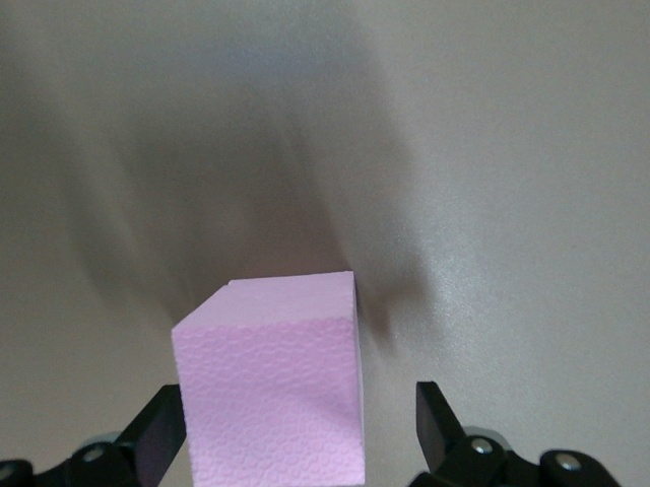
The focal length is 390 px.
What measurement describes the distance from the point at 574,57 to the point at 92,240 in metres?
0.229

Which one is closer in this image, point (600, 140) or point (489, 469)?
point (489, 469)

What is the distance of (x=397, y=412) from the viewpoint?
0.190m

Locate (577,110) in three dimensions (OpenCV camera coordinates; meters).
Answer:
(0.106, -0.058, 0.166)

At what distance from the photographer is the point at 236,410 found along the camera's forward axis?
128 mm

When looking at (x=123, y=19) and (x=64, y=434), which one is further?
(x=64, y=434)

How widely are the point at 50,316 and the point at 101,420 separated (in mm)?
59

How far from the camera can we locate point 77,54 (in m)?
0.173

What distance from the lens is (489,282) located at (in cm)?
17.8

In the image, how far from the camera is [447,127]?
16.9 centimetres

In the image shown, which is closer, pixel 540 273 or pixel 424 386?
pixel 424 386

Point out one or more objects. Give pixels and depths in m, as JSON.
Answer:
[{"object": "pink block", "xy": [273, 381], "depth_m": 0.126}]

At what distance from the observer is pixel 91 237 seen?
7.28 inches

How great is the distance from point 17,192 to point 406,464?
0.751 feet

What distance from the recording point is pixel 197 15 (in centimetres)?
16.8

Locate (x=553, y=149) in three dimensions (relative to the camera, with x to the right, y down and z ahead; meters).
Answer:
(0.097, -0.041, 0.168)

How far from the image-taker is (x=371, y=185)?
0.175 metres

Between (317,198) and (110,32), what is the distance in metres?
0.117
